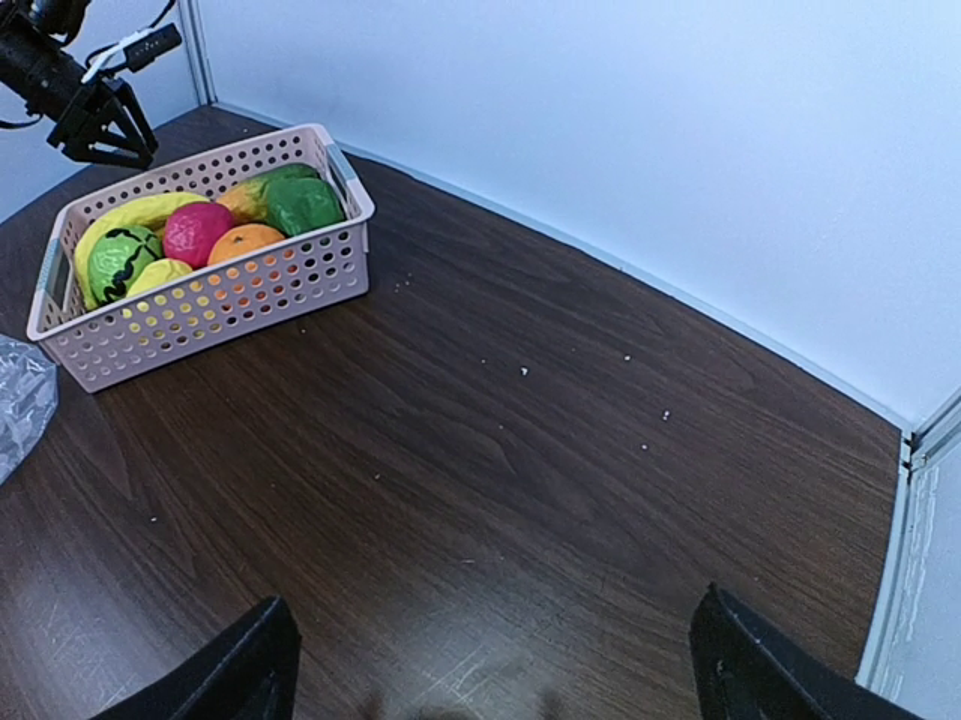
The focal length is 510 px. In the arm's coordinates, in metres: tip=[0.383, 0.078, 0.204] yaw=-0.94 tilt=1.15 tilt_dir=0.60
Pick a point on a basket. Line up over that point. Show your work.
Basket: at (311, 270)
Where the gripper would land: (469, 696)
Offset right in the picture ~ -0.130 m
Offset up in the picture ~ 0.283 m
Picture right, in the arm's axes = (cos(yaw), sin(yaw)) = (cos(-0.94), sin(-0.94)) = (0.590, -0.808)
Picture up, in the arm's axes = (-sin(yaw), cos(yaw)) = (0.808, 0.590)
Move = offset right * picture right + offset up * picture up = -0.130 * (0.590, -0.808) + 0.283 * (0.808, 0.590) = (0.152, 0.272) m
Goal = tip + move = (0.383, 0.078) + (0.152, 0.272) = (0.535, 0.350) m
Distance to move = sqrt(0.152**2 + 0.272**2) = 0.312 m
Already lined up (within 0.02 m)? 0.312 >= 0.02, so no
